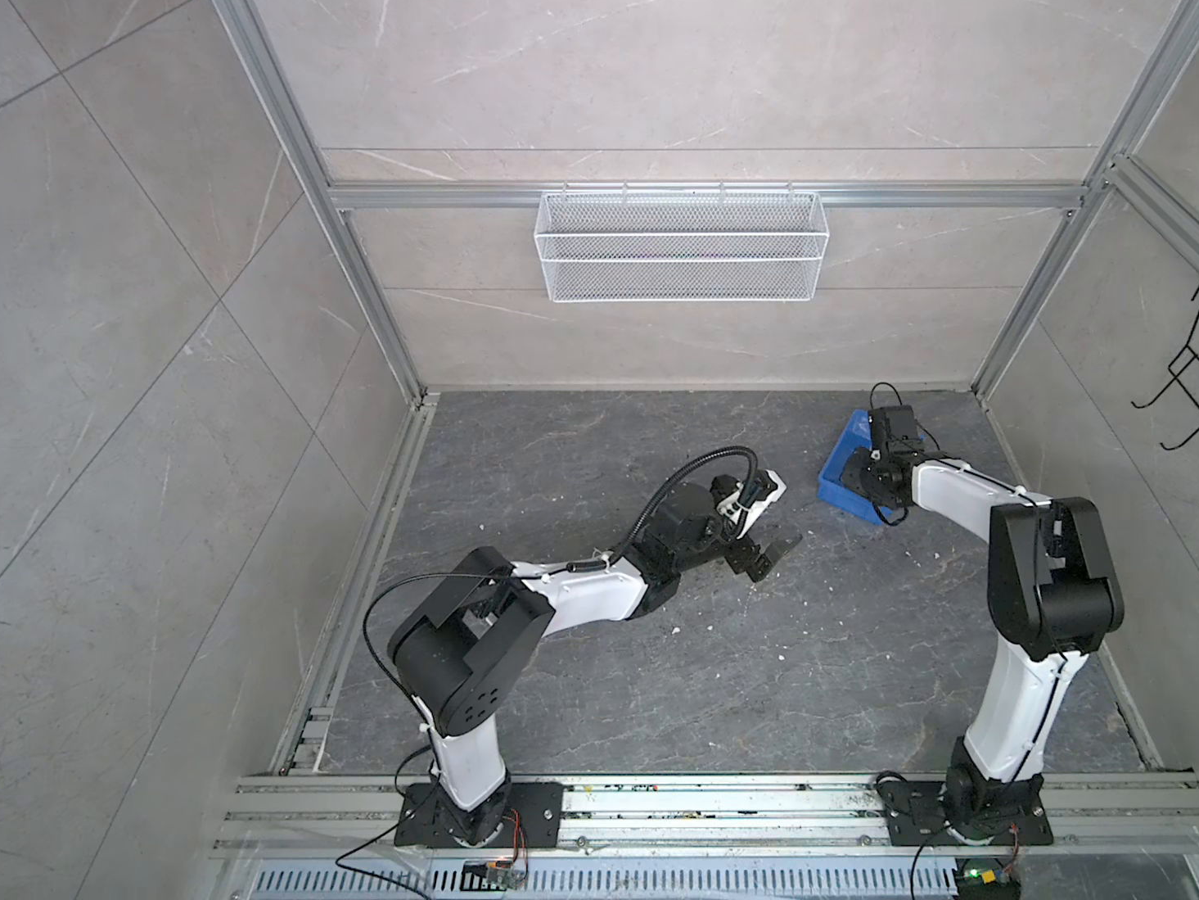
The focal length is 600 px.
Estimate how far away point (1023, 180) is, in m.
0.94
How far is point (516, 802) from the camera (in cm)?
75.6
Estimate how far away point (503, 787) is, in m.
0.66
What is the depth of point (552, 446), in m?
1.14
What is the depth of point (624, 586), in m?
0.63
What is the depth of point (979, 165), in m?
0.93
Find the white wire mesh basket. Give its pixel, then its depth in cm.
(607, 255), 90.0 cm
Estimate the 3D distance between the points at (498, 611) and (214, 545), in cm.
45.5
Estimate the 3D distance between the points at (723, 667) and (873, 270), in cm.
71.9
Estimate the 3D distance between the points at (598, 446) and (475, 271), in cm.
38.6
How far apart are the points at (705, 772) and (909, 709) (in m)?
0.30
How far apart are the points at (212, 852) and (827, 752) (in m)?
0.78
